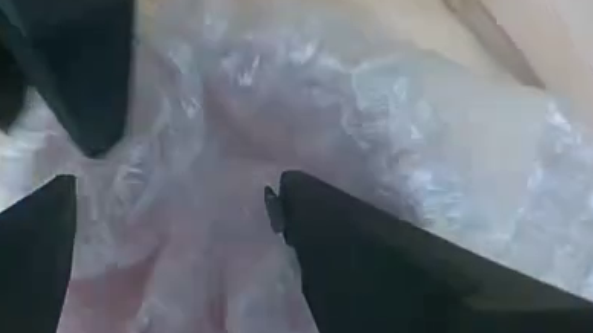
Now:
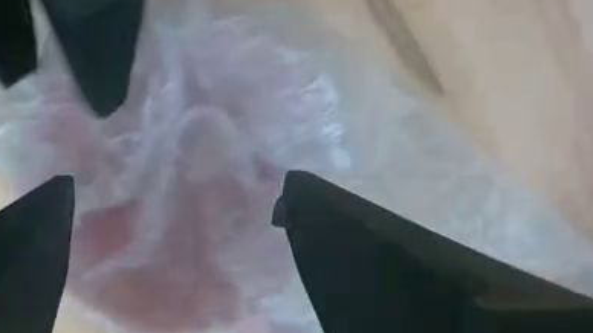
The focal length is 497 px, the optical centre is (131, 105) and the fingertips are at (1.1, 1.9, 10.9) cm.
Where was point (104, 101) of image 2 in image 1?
[93, 139]
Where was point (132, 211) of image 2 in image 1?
[148, 272]
